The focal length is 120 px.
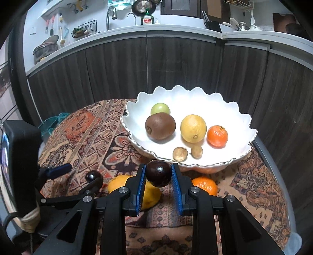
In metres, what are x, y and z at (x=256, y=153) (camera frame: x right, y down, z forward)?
(0.237, 0.043, 0.220)

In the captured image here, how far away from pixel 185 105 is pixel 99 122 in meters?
0.25

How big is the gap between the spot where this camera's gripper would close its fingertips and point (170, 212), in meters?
0.08

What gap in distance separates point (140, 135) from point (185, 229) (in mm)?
188

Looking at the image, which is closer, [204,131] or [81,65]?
[204,131]

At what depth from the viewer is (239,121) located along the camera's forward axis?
237 mm

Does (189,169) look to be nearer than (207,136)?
Yes

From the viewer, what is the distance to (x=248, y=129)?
0.650ft

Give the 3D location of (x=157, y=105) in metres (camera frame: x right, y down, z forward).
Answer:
(-0.002, -0.070, 0.278)

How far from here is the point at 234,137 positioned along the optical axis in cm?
22.9

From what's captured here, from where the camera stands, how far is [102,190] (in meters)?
0.17

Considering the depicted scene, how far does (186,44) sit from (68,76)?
0.82 metres

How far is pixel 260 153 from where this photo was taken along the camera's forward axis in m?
0.31

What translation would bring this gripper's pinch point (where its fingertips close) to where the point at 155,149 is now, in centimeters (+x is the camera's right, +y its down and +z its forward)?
(-0.7, -0.9, 10.3)

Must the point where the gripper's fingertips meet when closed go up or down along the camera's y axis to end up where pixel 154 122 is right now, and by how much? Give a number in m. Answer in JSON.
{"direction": "up", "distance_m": 0.060}

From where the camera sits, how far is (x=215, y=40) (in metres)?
0.48

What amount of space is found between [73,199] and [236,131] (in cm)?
31.8

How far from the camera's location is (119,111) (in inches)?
14.02

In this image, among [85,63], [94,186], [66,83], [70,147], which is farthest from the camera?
[66,83]

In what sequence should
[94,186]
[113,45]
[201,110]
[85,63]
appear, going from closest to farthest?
1. [94,186]
2. [201,110]
3. [113,45]
4. [85,63]

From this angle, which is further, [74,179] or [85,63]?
[85,63]

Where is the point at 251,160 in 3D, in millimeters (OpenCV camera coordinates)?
(205, 56, 204)

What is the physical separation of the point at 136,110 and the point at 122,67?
20.11 inches

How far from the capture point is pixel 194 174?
0.642 feet

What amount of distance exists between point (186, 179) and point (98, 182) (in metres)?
0.14

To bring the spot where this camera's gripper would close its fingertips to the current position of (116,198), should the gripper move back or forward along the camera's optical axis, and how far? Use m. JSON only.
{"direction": "back", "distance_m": 0.064}

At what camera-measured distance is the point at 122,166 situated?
0.21 metres
